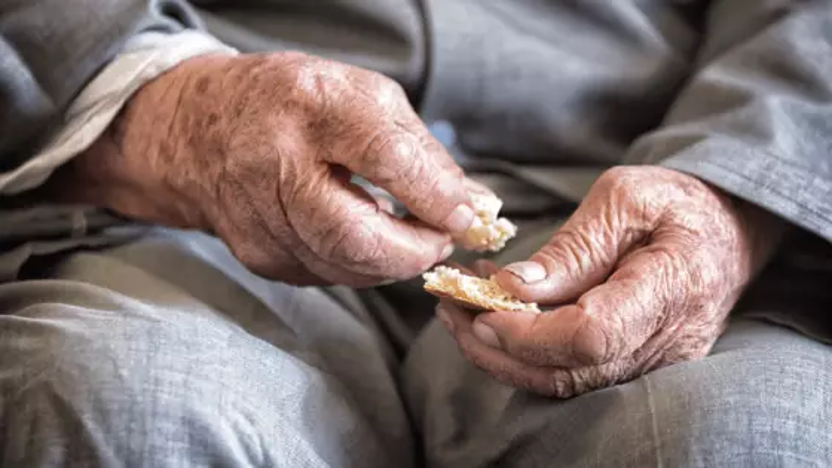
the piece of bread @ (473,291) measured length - 4 cm.
